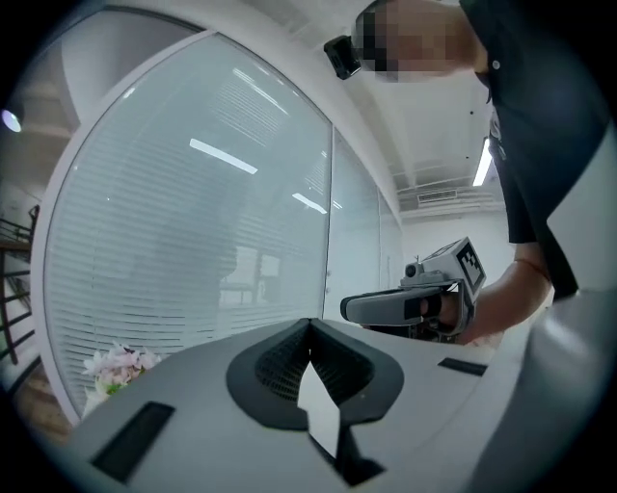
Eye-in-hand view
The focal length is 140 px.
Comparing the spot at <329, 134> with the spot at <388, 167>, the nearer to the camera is the spot at <329, 134>.
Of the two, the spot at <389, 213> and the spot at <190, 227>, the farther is the spot at <389, 213>.
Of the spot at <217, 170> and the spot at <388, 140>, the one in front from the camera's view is the spot at <217, 170>.
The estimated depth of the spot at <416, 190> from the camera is 3.11 meters.
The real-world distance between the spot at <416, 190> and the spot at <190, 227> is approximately 4.42 meters.
